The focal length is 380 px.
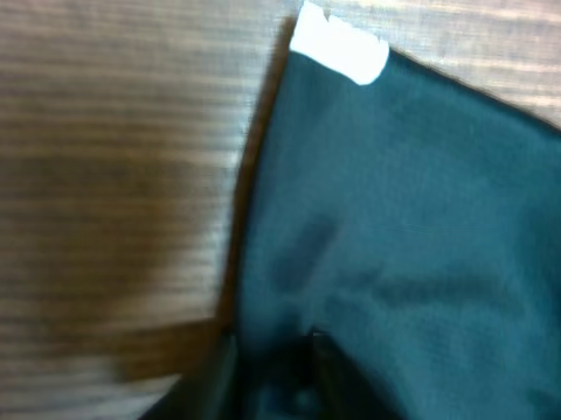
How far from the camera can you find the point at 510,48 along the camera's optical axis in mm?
108

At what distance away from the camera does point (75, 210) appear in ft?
0.296

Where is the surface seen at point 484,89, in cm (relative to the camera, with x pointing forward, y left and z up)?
(10.8, -5.8, 3.4)

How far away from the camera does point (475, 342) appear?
110 mm

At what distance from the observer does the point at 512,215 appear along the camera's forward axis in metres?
0.108

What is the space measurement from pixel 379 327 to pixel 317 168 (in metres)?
0.047

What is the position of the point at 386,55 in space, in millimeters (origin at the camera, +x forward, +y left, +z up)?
(96, -27, 39)

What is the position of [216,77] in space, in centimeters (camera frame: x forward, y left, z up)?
(9.4, 1.6, 3.3)

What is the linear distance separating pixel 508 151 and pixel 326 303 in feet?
0.216

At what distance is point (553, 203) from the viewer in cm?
10.9

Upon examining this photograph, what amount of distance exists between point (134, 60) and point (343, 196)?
61 millimetres

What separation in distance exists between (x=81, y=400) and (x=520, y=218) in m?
0.129

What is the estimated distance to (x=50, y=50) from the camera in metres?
0.086

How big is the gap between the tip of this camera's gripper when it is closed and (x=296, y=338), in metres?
0.006

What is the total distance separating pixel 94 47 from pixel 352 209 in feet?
0.241

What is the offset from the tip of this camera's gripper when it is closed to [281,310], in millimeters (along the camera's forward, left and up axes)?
(1, -2, 8)

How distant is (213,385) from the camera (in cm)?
6.6

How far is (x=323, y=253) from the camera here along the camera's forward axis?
98mm

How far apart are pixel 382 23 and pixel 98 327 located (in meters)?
0.107

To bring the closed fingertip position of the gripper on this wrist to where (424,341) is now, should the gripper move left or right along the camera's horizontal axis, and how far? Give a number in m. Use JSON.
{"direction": "right", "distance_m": 0.042}

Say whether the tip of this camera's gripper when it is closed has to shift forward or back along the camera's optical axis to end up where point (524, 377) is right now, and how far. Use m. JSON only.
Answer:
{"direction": "forward", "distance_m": 0.020}

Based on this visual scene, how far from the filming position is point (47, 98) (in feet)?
0.285
